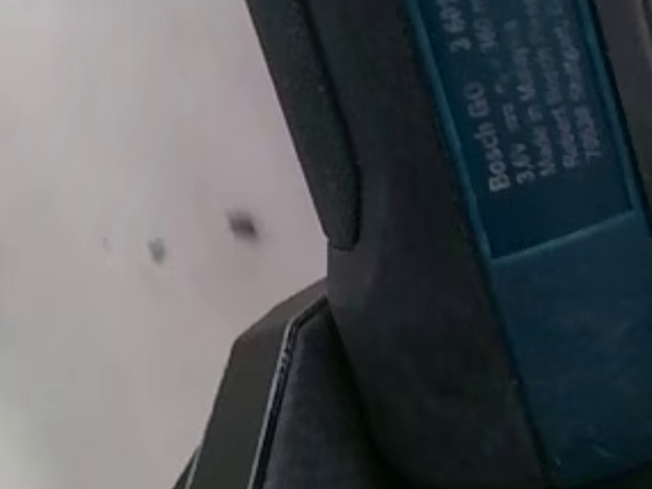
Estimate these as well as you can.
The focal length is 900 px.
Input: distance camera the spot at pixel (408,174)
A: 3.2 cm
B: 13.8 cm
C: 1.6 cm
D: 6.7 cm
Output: D: 6.7 cm
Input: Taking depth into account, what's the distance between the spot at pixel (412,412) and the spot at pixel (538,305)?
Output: 1.5 cm
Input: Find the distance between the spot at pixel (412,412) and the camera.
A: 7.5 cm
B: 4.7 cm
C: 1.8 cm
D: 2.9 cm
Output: A: 7.5 cm
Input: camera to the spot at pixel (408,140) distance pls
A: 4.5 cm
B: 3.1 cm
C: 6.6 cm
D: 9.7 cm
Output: C: 6.6 cm
